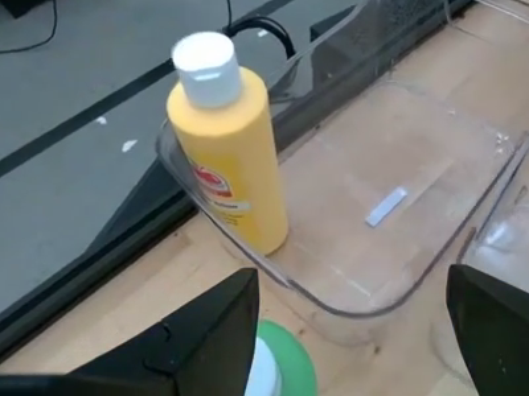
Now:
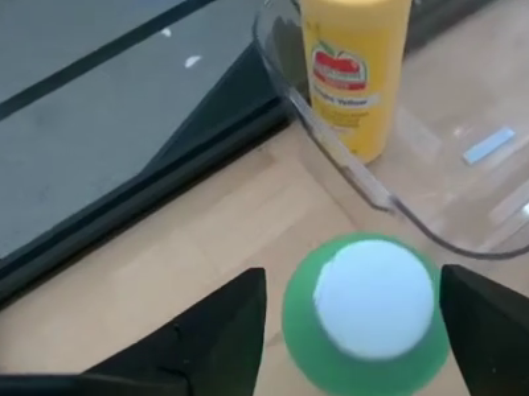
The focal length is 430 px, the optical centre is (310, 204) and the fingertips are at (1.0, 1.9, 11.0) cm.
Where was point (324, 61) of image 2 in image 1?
[200, 174]
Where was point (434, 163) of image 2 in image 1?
[335, 234]
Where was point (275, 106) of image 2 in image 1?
[185, 196]
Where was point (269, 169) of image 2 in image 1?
[185, 251]
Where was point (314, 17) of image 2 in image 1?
[186, 144]
